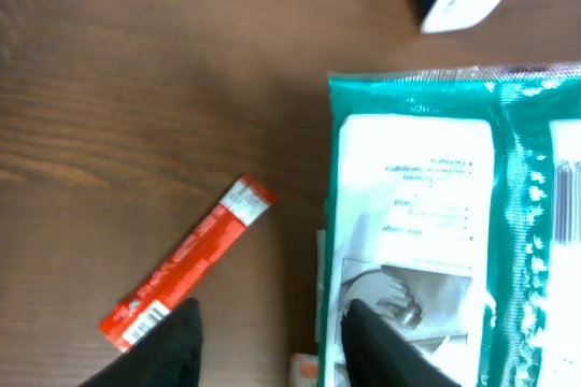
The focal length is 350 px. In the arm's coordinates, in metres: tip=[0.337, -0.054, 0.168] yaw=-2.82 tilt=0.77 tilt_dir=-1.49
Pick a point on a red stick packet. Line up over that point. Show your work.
Red stick packet: at (151, 302)
Going straight down, the gripper lands at: (212, 303)
Error right in the image: about -0.044 m
Error up in the image: about 0.000 m
Image right, in the arm's axes = (cos(yaw), sin(yaw)) = (cos(-2.82), sin(-2.82)) = (-0.949, -0.316)
Image up, in the arm's axes = (-sin(yaw), cos(yaw)) = (0.316, -0.949)
Move = error right * image right + error up * image up = -0.044 * (-0.949, -0.316) + 0.000 * (0.316, -0.949) = (0.042, 0.014) m
Goal = tip + move = (0.337, -0.054) + (0.042, 0.014) = (0.379, -0.040) m
Distance to move = sqrt(0.042^2 + 0.014^2) = 0.044 m
Already lined up (within 0.02 m)? 0.044 >= 0.02, so no
